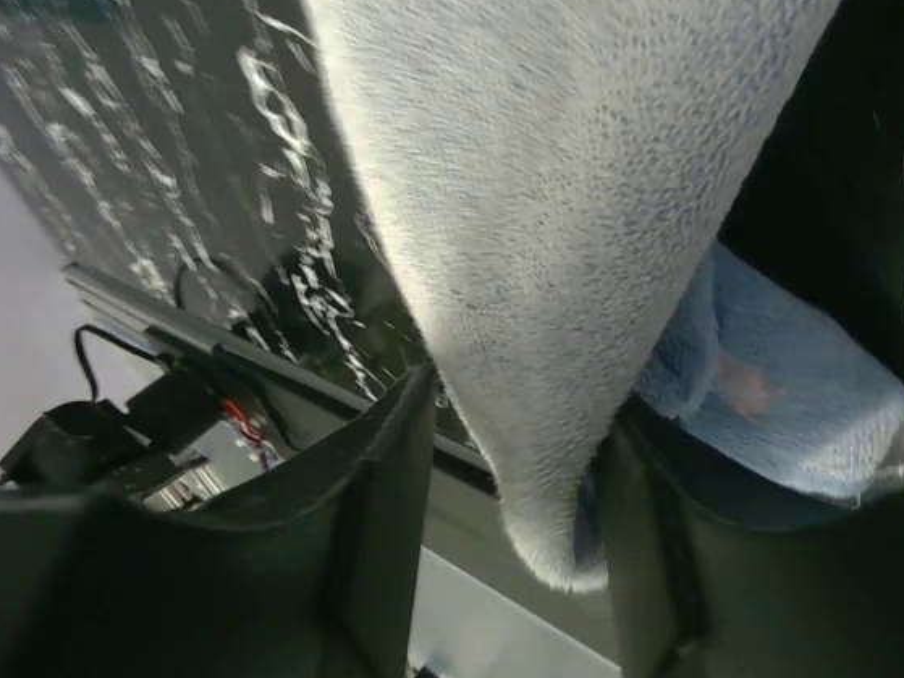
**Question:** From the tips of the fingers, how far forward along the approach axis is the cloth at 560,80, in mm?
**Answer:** 15

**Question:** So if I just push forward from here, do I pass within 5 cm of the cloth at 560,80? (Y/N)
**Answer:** N.

